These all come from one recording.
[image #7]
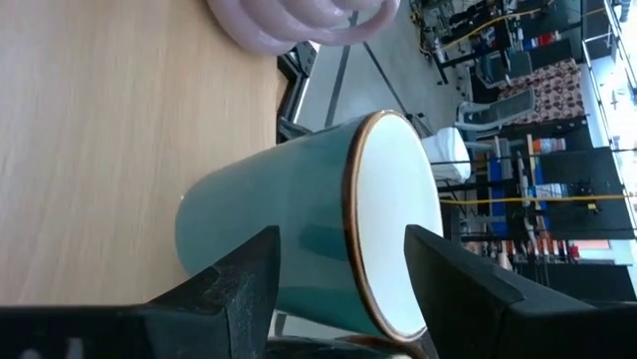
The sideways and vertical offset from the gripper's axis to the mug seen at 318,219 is 10 millimetres to the left and 5 millimetres up.
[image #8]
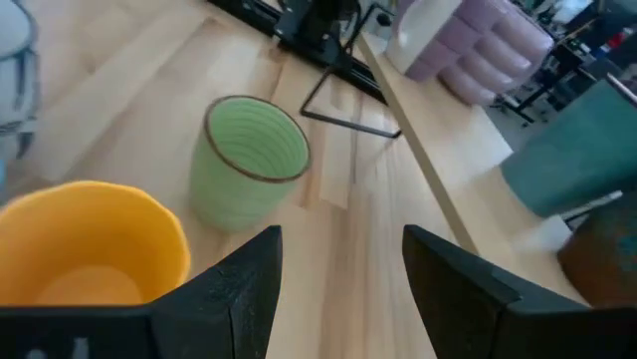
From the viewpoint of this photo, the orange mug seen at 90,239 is 201 millimetres away.
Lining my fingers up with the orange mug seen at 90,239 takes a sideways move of 153 millimetres to the left.
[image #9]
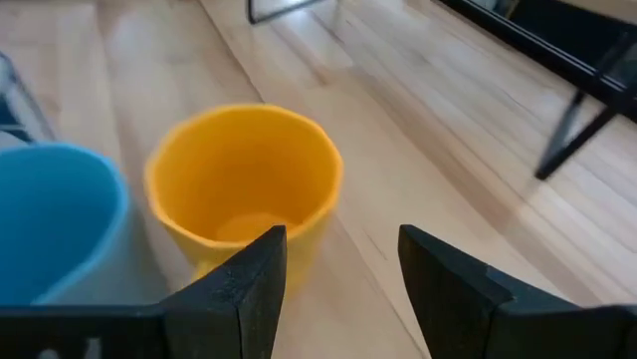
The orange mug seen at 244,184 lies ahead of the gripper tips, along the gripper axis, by 102 millimetres.
